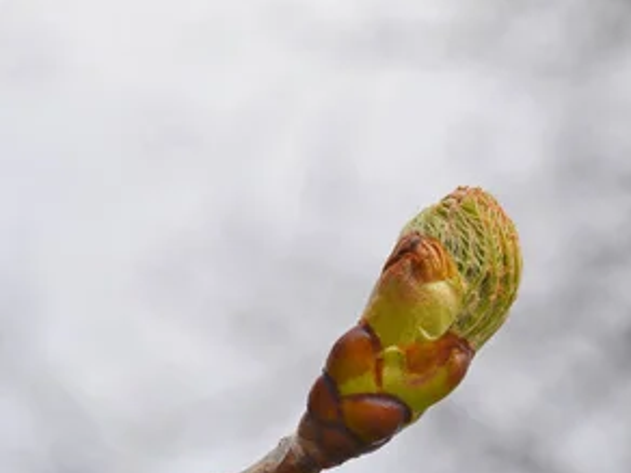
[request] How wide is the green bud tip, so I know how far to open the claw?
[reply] 0.5 inches.
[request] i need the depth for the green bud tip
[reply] 11.2 inches.
